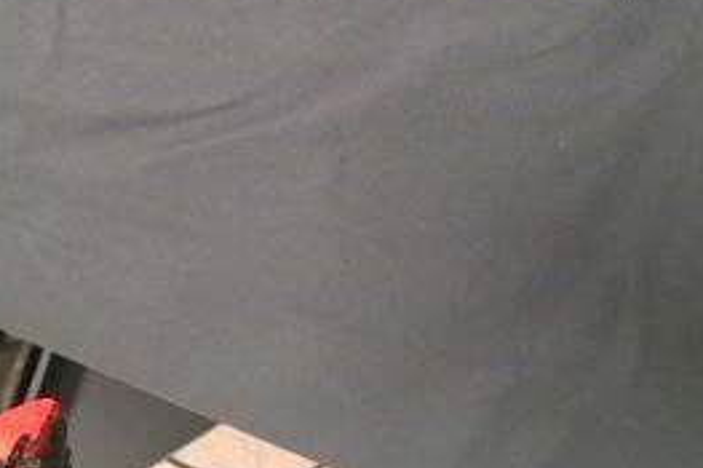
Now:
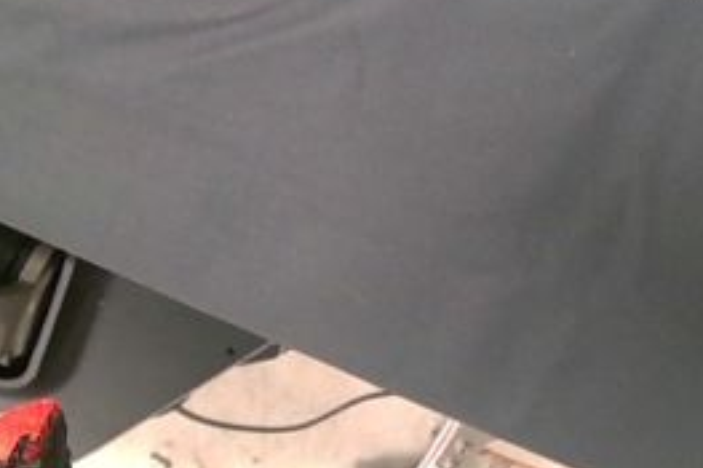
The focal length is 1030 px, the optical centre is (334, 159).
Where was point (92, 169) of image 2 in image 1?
[65, 264]
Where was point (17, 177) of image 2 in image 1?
out of view
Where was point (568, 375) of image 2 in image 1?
out of view
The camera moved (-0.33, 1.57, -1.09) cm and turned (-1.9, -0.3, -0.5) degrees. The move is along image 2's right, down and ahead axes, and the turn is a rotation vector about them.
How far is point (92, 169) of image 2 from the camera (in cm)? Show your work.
In image 1: (65, 264)
Lens distortion: small
Without the rotation = (65, 264) rotated by (1.9, 0.3, 0.5) degrees = (71, 227)
Disparity in y = 227 − 169 = 58 px
Pixels from centre = 227 − 159 = 68 px
Depth = (focal length × move down − pixels from centre × move ahead) ÷ disparity = (1030 × 1.57 − 68 × (-1.09)) ÷ 58 = (1617.1 − (-74.12)) ÷ 58 = 1691.22 ÷ 58 = 29.2 cm
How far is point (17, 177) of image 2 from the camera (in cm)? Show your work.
In image 1: out of view, so can't triangulate
Estimated depth ≈ 29.4 cm
